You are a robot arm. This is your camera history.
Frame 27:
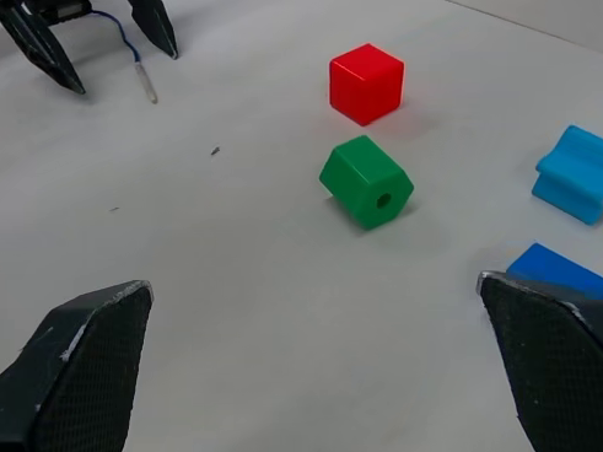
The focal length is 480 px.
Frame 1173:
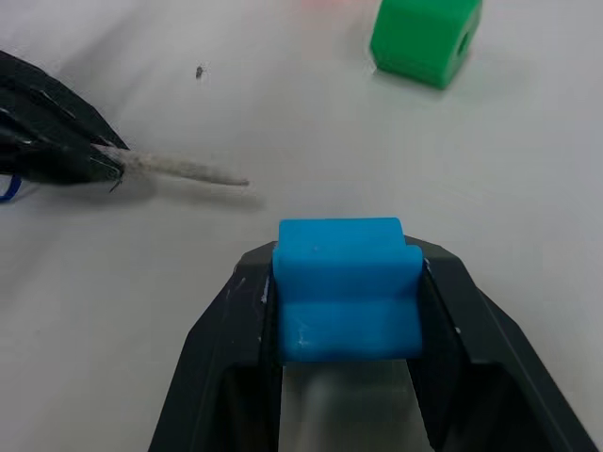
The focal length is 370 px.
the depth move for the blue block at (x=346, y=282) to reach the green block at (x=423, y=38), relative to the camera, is farther
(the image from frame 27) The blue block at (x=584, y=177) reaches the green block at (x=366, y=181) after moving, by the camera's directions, 9 cm to the left, 0 cm down and 0 cm back.
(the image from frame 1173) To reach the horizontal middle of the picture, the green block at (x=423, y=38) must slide left.
